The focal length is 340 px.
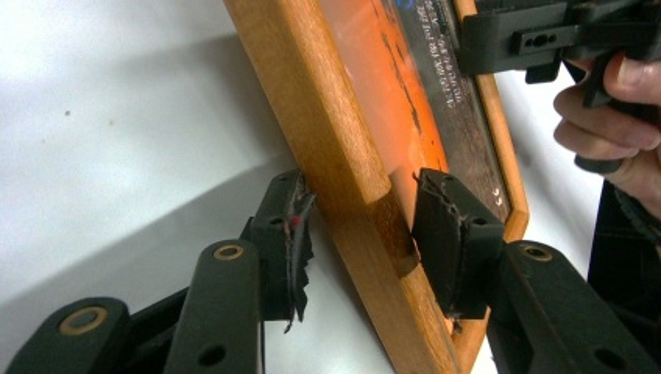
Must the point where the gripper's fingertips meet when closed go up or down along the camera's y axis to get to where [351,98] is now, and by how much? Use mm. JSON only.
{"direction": "up", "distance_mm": 22}

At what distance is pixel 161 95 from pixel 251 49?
4.8cm

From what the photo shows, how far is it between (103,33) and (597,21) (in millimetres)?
184

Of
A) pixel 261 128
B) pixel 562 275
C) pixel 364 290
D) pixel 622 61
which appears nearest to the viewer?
pixel 562 275

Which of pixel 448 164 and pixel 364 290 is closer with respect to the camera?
pixel 364 290

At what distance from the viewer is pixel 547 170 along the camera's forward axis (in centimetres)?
27.9

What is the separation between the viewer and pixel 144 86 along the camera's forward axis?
10.5cm

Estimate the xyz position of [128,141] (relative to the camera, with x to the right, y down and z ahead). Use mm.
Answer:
(-59, -13, 97)

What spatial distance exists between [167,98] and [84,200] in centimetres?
4.0

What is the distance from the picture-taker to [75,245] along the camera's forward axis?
83mm

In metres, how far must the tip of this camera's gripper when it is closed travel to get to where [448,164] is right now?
0.039

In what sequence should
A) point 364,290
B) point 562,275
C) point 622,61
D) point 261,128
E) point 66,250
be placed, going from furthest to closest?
point 622,61
point 261,128
point 364,290
point 66,250
point 562,275

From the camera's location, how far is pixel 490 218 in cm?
6.9

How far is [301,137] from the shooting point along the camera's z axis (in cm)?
8.0

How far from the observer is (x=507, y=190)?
0.576 ft

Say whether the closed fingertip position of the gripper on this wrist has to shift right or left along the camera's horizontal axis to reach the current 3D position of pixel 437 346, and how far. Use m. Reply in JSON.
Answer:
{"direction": "right", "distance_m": 0.023}

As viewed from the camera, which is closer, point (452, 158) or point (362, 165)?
point (362, 165)

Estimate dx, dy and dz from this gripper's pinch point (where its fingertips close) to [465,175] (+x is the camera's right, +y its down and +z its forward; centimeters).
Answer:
(4.5, -0.7, 2.5)

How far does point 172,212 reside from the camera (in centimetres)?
9.8

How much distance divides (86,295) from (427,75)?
0.126 m

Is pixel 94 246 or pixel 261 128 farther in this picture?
pixel 261 128

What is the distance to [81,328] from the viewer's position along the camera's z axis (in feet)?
0.168

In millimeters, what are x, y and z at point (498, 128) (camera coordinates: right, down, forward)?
(82, -29, 165)

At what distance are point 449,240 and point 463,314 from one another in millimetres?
17

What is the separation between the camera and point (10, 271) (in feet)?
0.245

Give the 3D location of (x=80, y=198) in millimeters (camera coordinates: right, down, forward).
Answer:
(-64, 3, 86)

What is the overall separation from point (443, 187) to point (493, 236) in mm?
18
